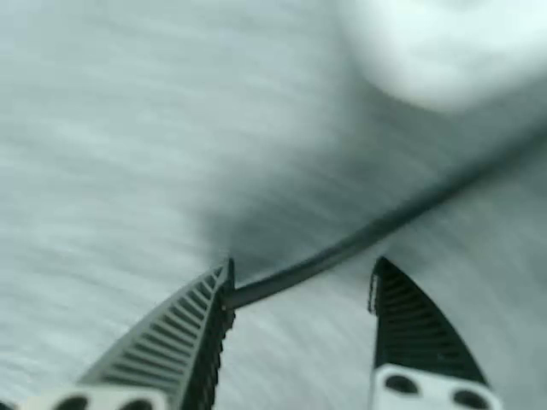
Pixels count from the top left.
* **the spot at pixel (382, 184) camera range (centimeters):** 13
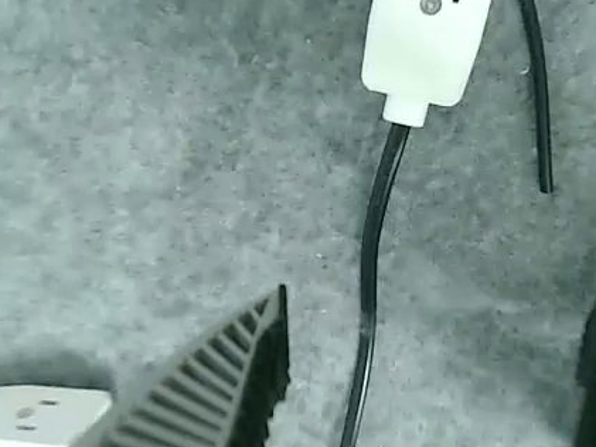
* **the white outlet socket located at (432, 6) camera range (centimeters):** 16
